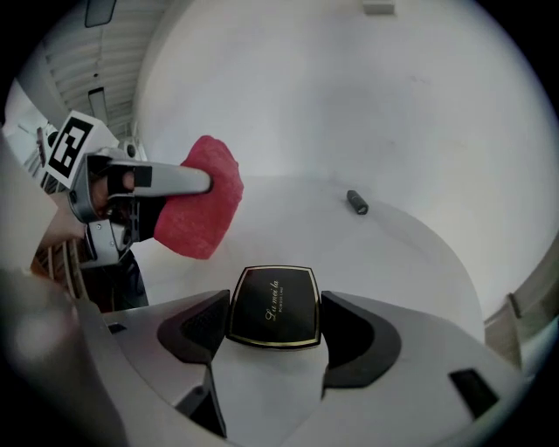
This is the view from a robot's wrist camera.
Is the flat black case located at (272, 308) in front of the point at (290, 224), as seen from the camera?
yes
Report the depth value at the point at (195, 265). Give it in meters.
It's 0.180 m away.
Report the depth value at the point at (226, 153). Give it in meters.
The point at (226, 153) sits about 0.141 m away.
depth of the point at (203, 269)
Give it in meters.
It's 0.175 m away.
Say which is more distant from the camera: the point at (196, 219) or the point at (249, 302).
I'd go with the point at (196, 219).
